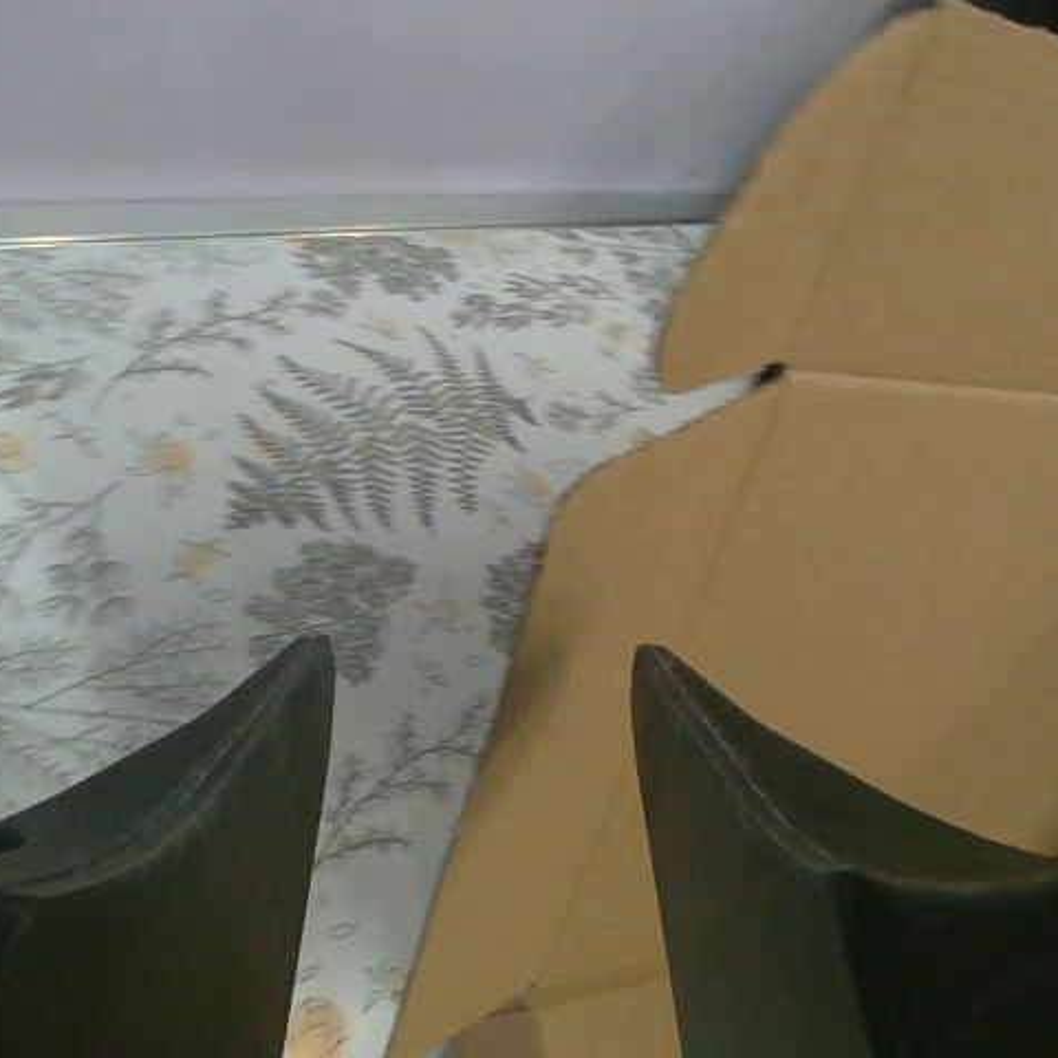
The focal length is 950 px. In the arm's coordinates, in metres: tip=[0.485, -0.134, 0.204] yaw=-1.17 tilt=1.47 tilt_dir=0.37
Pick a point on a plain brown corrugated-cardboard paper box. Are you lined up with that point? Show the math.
Plain brown corrugated-cardboard paper box: at (1030, 552)
Where the gripper would land, going straight down: (262, 914)
Offset right in the image ≈ 0.139 m
Offset up in the image ≈ 0.057 m
Image right, in the arm's axes = (cos(yaw), sin(yaw)) = (cos(-1.17), sin(-1.17)) = (0.390, -0.921)
Image up, in the arm's axes = (-sin(yaw), cos(yaw)) = (0.921, 0.390)
Move = offset right × image right + offset up × image up = 0.139 × (0.390, -0.921) + 0.057 × (0.921, 0.390) = (0.107, -0.106) m
New position = tip + move = (0.485, -0.134) + (0.107, -0.106) = (0.592, -0.240) m
Distance to move = √(0.107² + (-0.106)²) = 0.151 m
Lined up (within 0.02 m)? 0.151 ≥ 0.02, so no
